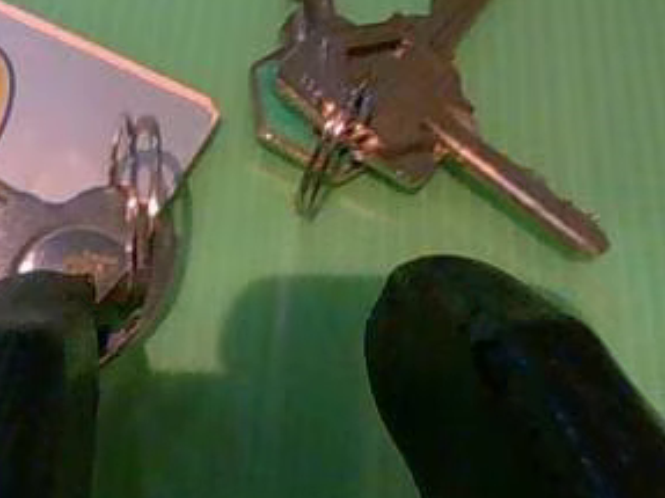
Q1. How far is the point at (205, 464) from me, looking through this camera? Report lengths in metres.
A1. 0.12 m.

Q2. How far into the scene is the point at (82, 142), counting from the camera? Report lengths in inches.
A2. 5 in.

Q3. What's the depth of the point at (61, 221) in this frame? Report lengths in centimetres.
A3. 12 cm.

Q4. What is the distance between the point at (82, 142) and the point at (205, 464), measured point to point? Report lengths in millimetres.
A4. 47 mm.

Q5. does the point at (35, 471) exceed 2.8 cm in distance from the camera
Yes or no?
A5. Yes.

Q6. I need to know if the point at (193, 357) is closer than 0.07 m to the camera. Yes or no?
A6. No.

